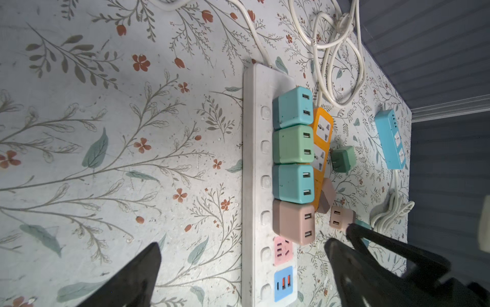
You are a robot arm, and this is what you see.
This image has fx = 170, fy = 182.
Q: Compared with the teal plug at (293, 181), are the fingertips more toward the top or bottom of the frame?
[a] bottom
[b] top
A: [a]
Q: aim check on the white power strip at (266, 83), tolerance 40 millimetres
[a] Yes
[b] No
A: [b]
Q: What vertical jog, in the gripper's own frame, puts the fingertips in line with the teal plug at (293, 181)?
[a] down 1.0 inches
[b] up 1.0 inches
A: [a]
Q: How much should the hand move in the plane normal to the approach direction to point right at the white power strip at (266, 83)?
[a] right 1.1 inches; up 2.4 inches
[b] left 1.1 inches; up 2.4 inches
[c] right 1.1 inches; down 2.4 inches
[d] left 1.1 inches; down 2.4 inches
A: [a]
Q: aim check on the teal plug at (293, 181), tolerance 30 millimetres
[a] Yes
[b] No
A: [b]
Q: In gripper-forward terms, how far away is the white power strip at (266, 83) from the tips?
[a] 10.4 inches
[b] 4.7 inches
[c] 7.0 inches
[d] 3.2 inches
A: [c]
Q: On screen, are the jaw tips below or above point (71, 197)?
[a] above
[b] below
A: [b]
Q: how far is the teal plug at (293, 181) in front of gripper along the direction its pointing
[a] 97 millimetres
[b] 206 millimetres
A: [a]
